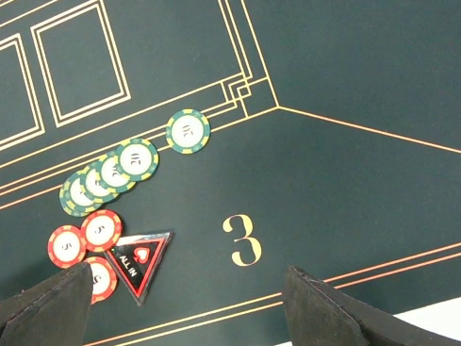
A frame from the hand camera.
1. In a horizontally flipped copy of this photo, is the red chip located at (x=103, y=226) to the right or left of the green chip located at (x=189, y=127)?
right
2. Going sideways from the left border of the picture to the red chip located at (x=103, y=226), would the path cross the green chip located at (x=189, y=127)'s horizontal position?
no
